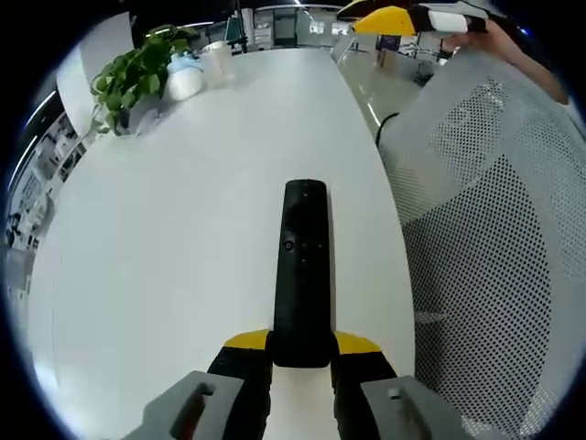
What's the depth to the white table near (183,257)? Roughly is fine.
154mm
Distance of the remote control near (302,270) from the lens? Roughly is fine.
125mm
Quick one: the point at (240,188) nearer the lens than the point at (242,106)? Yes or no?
yes
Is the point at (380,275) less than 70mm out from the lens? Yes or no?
no
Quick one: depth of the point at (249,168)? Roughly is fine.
204mm
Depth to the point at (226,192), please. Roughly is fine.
187mm
